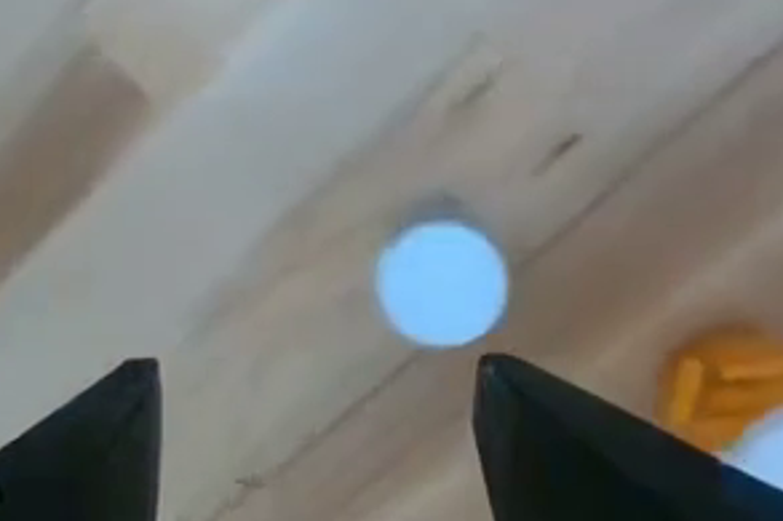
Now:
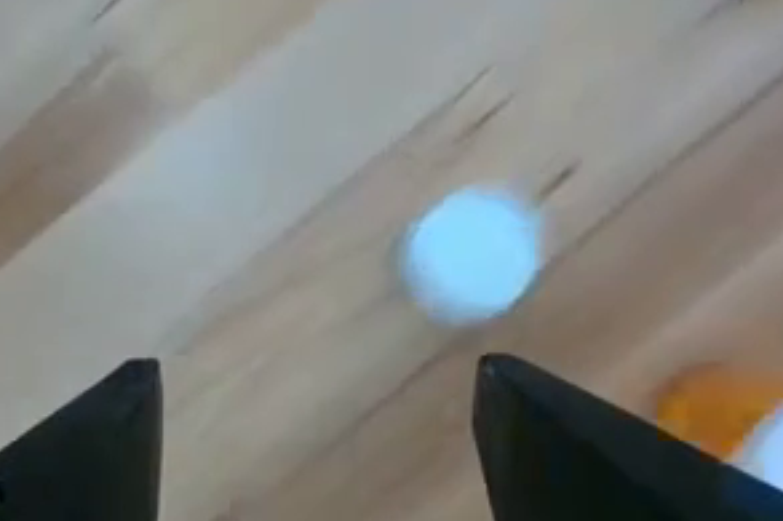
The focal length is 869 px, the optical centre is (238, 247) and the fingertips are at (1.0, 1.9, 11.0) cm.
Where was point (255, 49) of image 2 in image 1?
[236, 32]
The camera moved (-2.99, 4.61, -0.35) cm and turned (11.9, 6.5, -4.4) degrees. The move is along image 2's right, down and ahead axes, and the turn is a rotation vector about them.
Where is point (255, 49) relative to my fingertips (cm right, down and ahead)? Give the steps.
In image 1: (236, 32)
Lens distortion: small
Corrected for the turn = (236, 32) rotated by (-11.9, -6.5, 4.4) degrees = (148, 213)
Shift in y = 213 − 49 = 164 px
Pixels from centre = 213 − 247 = -34 px
Depth = (focal length × move down − pixels from centre × move ahead) / shift = (869 × 4.61 − (-34) × (-0.35)) / 164 = (4006.09 − 11.9) / 164 = 3994.19 / 164 = 24.4 cm
Right of the camera = (x − centre x) × depth / focal length = (255 − 238) × 24.4 / 869 = 0.5 cm
Down from the camera = (y − centre y) × depth / focal length = (49 − 247) × 24.4 / 869 = -5.6 cm
Offset = (right, down, depth) − fingertips = (0.5, -5.6, 24.4) − (1.0, 1.9, 11.0) = (-0.5, -7.5, 13.4) cm
Between the fingers? no
